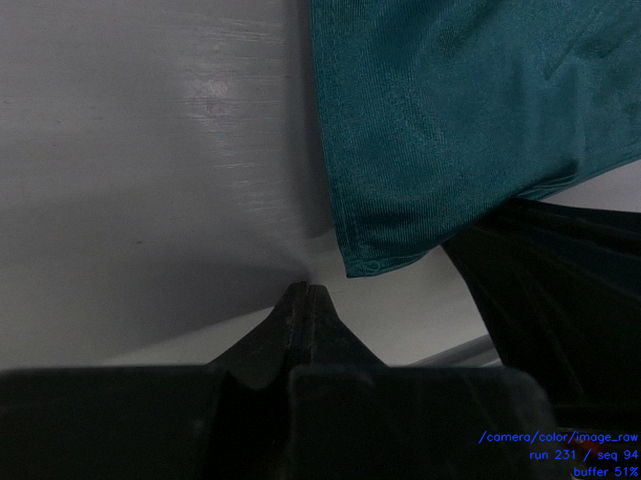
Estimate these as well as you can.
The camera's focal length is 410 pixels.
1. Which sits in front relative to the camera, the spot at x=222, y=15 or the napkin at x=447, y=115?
the spot at x=222, y=15
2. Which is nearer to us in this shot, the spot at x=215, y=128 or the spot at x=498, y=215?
the spot at x=215, y=128
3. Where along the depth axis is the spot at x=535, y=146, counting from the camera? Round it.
6 inches
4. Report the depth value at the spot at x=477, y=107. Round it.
6 inches
